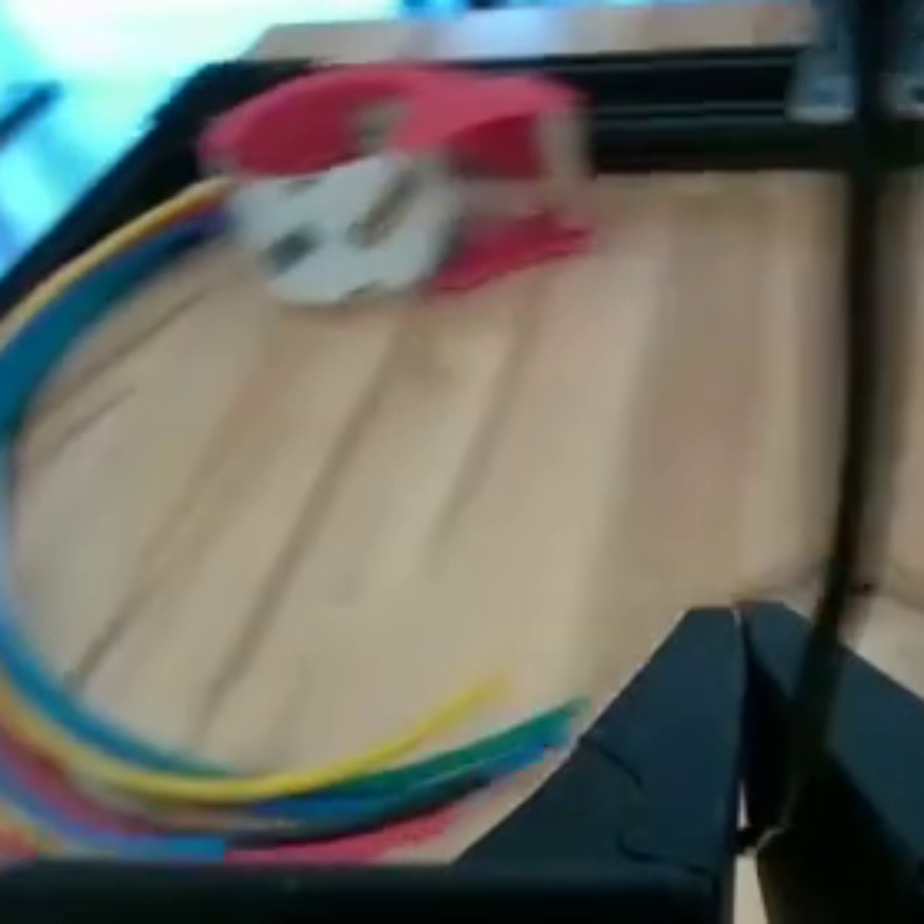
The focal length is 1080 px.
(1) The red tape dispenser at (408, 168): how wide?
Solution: Approximately 8.7 centimetres.
